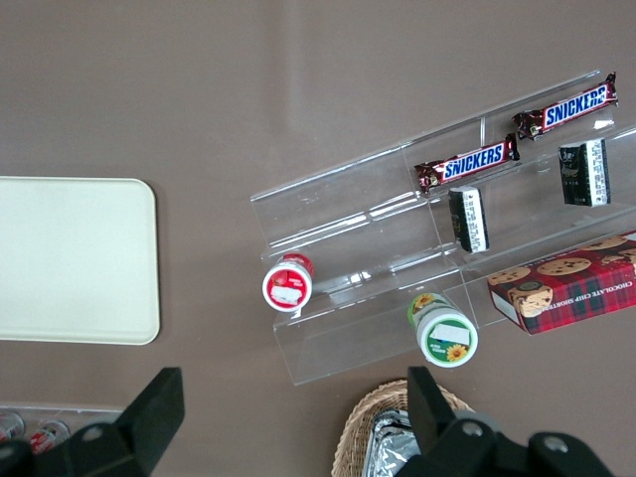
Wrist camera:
### What's the depth of the surface at (x=469, y=146) in this frame? Measure in m.
0.549 metres

### What's the z-distance of the surface at (x=262, y=276) from the camera? Measure in m.
0.595 metres

### What is the distance between the camera and the surface at (x=453, y=243)? Measure in m.
0.570 metres

### From this vantage point, how far off is the cream-beige tray at (x=70, y=261)? Measure in m.
0.616 metres

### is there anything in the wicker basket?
Yes, there's a shiny silver packet in it.

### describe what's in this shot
A dark gripper is over a gray-brown surface with a clear compartmented rack holding candy bars, small black packages and round tubs, plus a red plaid cookie box, a pale tray and a woven basket with a silver packet.

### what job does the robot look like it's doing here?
It looks like it's sorting or arranging snacks and small containers on a clear rack.

